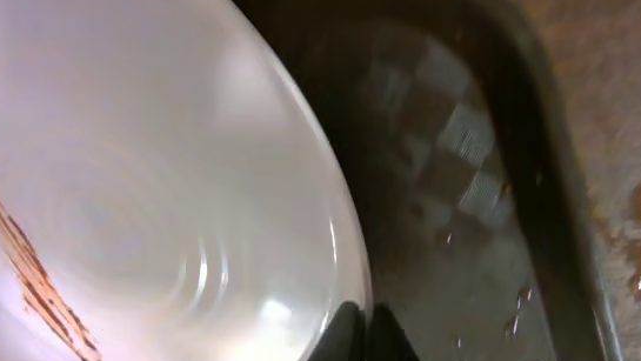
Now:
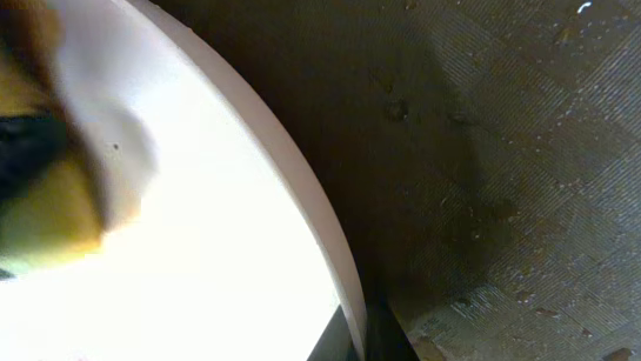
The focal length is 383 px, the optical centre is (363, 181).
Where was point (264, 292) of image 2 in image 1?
out of view
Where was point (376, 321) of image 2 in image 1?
on the gripper
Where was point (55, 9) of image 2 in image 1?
out of view
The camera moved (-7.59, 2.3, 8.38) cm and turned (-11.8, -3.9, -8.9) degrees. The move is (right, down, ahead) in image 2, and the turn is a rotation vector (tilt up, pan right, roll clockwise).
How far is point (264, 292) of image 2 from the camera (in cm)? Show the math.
Same point in image 1: out of view, so can't triangulate
Depth by eye ≈ 11.3 cm
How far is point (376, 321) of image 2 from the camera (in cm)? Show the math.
Same point in image 1: it moves with the camera, so can't triangulate
Depth by eye ≈ 8.0 cm
